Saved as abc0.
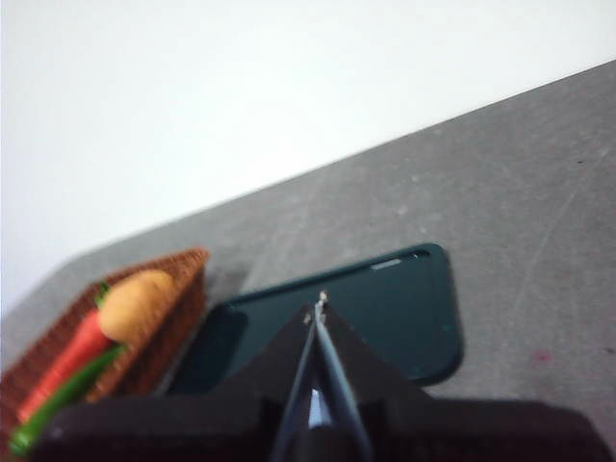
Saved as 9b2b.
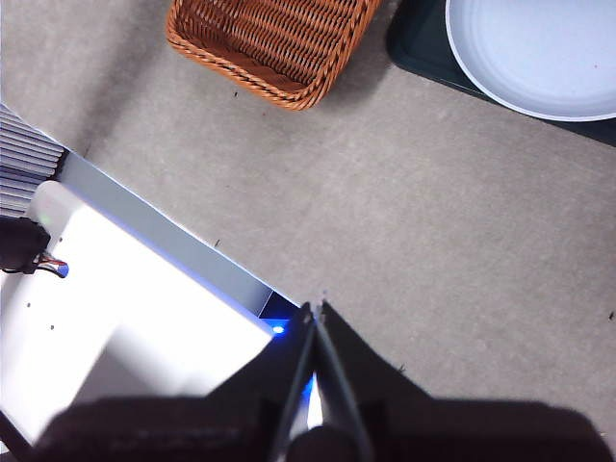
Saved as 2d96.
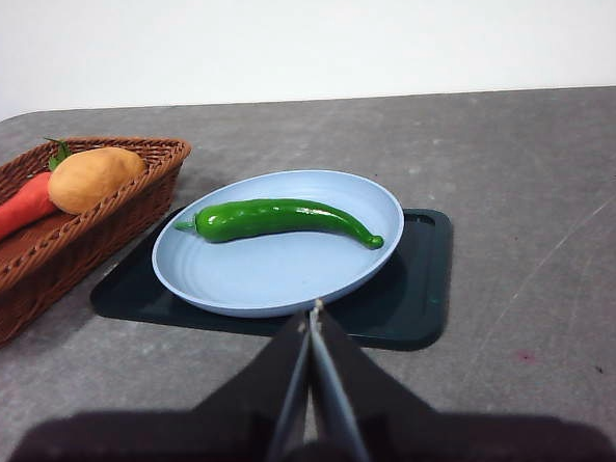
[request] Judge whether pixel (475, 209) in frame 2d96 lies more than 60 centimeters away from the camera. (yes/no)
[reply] no
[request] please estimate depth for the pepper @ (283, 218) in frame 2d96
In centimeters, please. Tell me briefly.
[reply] 39.6 centimeters from the camera.
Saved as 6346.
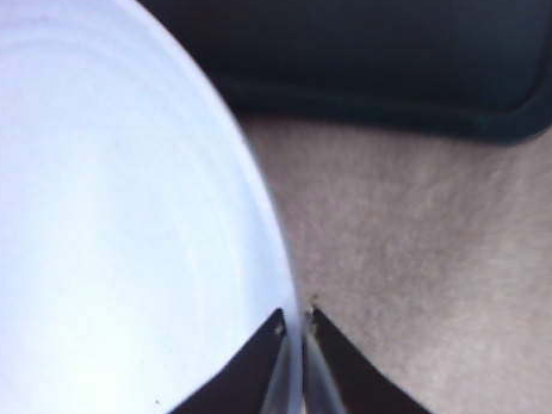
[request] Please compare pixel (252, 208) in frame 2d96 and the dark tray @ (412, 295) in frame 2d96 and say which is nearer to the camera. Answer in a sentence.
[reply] The dark tray @ (412, 295) in frame 2d96 is closer.
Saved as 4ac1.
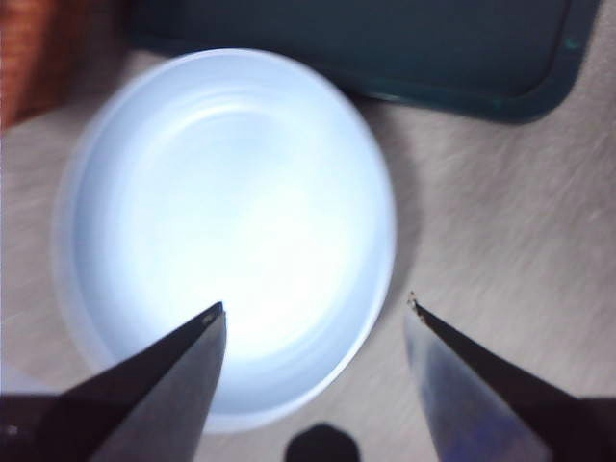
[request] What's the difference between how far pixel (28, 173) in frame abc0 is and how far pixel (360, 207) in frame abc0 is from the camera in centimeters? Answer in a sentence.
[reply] Pixel (28, 173) in frame abc0 is 32.9 centimeters farther back.
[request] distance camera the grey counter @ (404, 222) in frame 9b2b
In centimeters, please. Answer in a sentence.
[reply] I'd say 37.6 centimeters.
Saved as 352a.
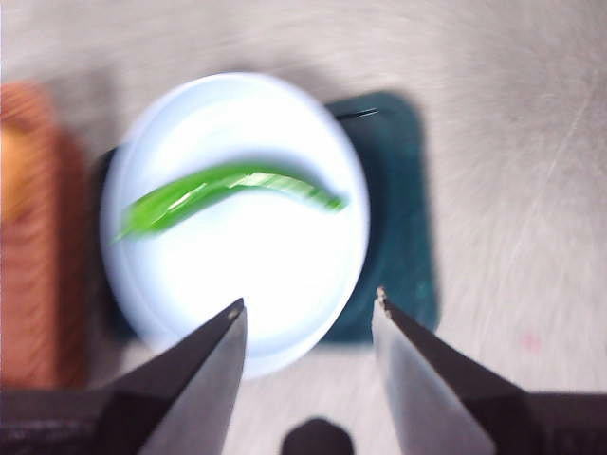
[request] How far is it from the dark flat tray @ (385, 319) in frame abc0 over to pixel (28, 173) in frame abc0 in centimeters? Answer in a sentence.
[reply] It's about 86.6 centimeters.
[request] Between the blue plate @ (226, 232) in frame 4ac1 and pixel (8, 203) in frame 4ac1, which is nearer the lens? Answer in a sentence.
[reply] The blue plate @ (226, 232) in frame 4ac1 is closest.
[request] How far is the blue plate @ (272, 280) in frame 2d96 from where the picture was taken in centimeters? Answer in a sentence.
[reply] The blue plate @ (272, 280) in frame 2d96 sits about 35.4 centimeters away.
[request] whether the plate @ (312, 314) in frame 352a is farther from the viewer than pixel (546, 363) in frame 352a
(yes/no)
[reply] yes
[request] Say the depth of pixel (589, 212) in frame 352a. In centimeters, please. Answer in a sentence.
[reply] I'd say 22.4 centimeters.
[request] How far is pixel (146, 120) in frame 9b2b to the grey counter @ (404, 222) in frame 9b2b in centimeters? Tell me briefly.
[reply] Best guess: 31.6 centimeters.
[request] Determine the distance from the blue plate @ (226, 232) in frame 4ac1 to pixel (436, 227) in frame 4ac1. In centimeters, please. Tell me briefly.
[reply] Around 12.0 centimeters.
